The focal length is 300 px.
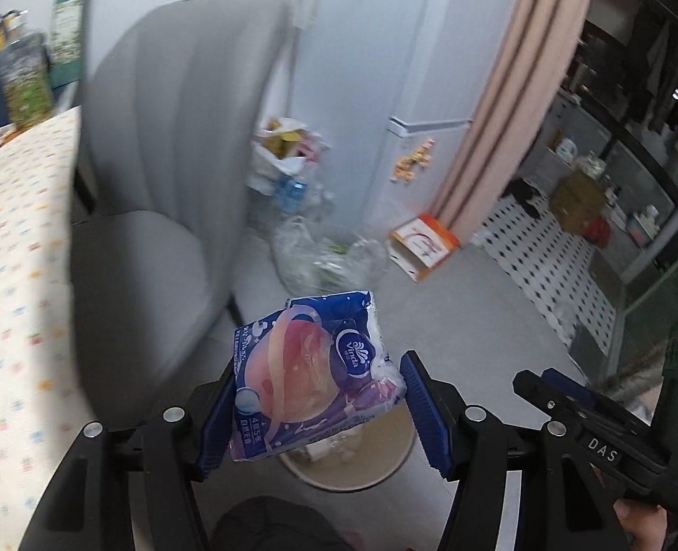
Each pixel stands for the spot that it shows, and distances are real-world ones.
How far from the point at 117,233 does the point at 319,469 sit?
0.664 meters

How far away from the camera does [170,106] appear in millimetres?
407

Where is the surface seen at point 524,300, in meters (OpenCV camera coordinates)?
(0.909, 0.115, 1.239)

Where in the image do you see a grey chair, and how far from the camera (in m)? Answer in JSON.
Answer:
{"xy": [165, 176], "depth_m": 0.497}

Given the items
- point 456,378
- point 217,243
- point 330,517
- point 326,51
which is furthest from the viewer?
point 456,378

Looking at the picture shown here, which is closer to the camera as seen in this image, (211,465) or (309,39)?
(211,465)

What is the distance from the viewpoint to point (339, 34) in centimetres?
66.6

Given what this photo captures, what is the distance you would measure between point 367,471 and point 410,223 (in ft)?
3.204

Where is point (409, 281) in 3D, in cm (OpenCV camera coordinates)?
(28.3, 2.1, 115.7)

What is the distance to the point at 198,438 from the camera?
6.4cm

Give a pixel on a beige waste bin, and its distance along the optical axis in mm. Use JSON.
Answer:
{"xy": [362, 474], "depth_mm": 424}

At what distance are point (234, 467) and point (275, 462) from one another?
116 mm

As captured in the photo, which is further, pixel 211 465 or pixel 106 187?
pixel 106 187

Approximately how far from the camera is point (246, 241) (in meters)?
1.114

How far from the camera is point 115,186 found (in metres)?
0.496

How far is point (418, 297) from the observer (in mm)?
1119

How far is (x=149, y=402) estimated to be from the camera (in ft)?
1.175

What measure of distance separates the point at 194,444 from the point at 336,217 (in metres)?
1.085

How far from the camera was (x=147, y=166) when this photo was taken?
488mm
